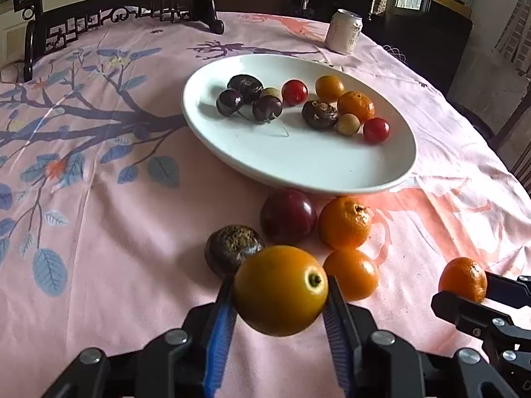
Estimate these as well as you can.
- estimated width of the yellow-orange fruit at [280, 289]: 0.034 meters
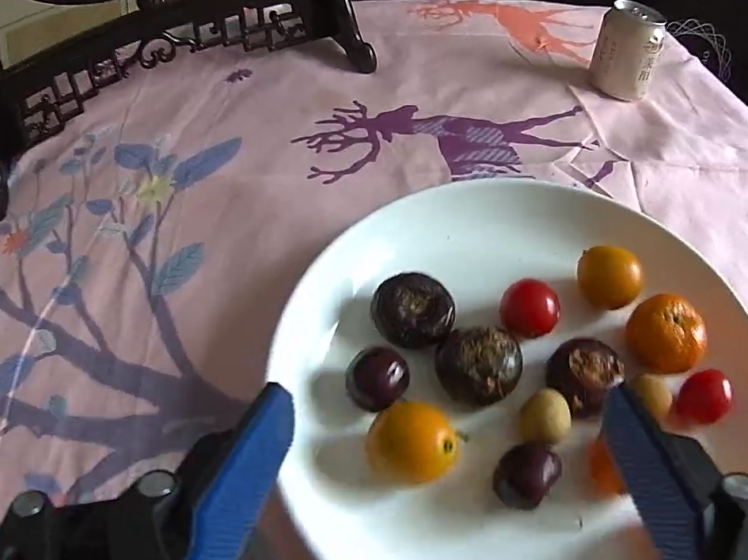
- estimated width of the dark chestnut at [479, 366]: 0.040 meters
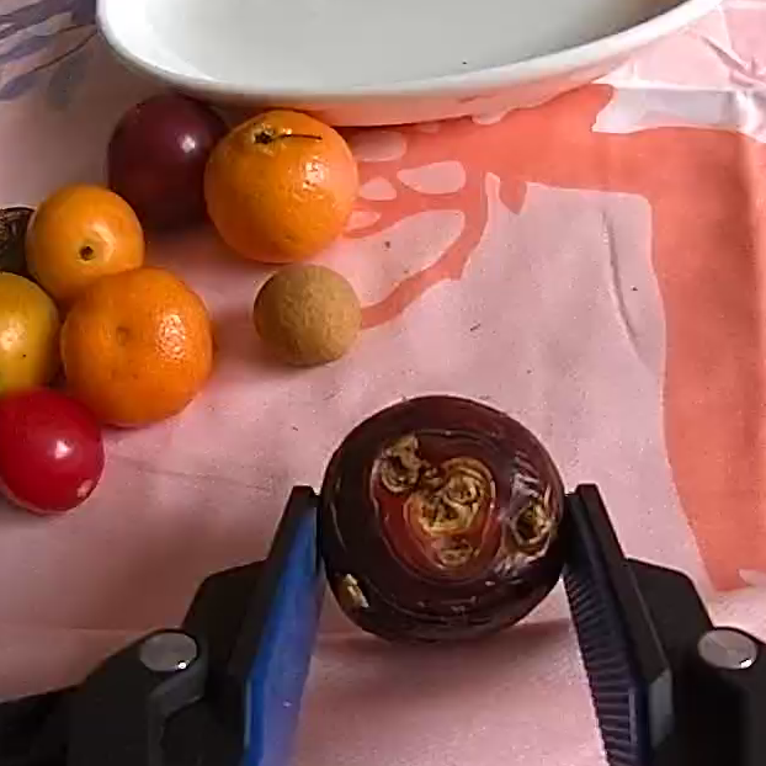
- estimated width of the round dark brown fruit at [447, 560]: 0.036 meters
